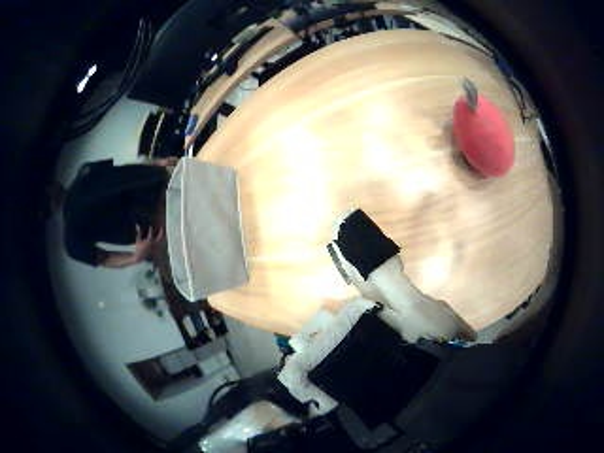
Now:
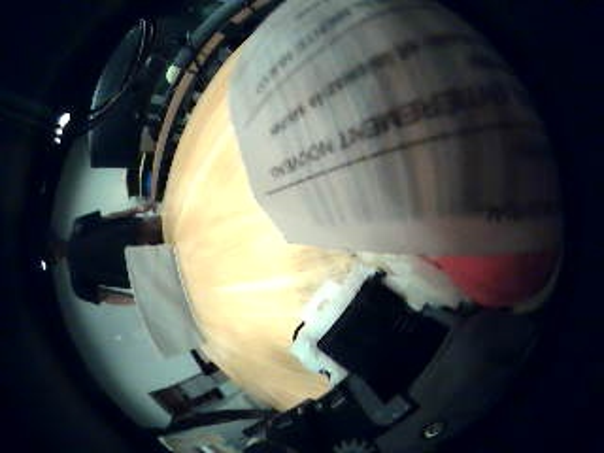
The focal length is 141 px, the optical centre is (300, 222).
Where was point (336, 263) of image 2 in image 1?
[445, 146]
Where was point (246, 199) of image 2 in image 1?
[401, 120]
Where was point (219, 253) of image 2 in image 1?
[366, 147]
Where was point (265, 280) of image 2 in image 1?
[413, 155]
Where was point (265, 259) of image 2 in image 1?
[414, 145]
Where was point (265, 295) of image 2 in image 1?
[412, 163]
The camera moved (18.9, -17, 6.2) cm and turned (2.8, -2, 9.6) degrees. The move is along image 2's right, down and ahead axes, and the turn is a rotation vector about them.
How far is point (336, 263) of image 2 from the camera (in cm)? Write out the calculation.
Same point in image 1: (445, 146)
Lens distortion: too large to triangulate
Depth ≈ 7.2 cm
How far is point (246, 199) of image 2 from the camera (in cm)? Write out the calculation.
Same point in image 1: (401, 120)
Lens distortion: too large to triangulate
Depth ≈ 11.1 cm
